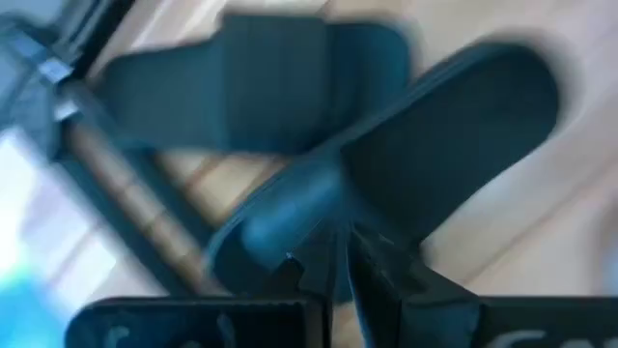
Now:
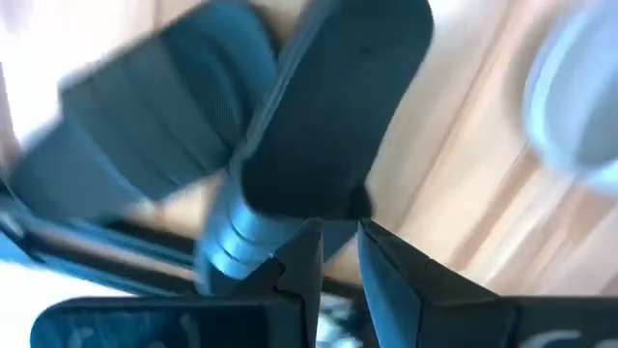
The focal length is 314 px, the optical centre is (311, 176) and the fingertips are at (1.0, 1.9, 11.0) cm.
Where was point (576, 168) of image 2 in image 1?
out of view
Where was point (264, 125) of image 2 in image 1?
[378, 121]
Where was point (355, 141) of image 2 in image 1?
[443, 188]
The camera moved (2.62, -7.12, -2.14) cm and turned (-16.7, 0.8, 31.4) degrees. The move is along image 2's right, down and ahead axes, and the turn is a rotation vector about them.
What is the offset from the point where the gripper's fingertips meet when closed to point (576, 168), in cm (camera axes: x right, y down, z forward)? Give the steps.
Match in image 1: out of view, so can't triangulate
Depth by eye ≈ 20.9 cm
Right of the camera ≈ 17.9 cm
Down from the camera ≈ -0.5 cm
From the fingertips = (right, down, depth) − fingertips = (17.9, -0.5, 20.9) − (1.0, 1.9, 11.0) = (16.9, -2.4, 9.9) cm
Between the fingers? no
